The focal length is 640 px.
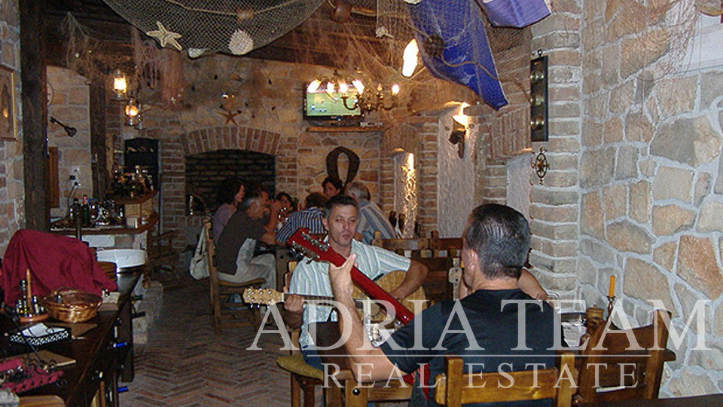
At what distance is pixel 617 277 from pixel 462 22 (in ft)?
5.51

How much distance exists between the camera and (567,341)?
111 inches

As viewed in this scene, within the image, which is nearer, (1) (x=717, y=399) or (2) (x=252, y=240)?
(1) (x=717, y=399)

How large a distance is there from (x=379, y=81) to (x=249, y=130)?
2.83 metres

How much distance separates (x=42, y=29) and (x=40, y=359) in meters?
3.25

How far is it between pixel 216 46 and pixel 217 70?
234 inches

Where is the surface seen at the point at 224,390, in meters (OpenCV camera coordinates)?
(-0.95, 1.29, 4.41)

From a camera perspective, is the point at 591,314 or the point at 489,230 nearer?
the point at 489,230

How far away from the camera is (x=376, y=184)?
32.5ft

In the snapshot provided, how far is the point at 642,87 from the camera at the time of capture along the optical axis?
2.86 m

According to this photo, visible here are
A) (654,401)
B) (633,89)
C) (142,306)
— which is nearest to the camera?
(654,401)

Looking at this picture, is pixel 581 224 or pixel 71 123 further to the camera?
pixel 71 123

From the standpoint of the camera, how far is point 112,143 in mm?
8703

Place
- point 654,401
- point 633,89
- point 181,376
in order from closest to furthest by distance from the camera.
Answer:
point 654,401 → point 633,89 → point 181,376

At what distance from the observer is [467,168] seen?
6.05 meters

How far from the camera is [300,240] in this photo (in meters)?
3.24

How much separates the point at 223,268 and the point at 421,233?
82.6 inches

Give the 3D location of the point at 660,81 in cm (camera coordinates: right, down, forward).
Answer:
(127, -52, 271)

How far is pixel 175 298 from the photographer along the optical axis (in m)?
7.38

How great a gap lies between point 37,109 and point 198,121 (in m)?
4.86

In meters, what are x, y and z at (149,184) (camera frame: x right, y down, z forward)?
(-2.85, -0.26, 8.55)

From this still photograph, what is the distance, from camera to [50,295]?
3.08 metres

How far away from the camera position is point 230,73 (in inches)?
372
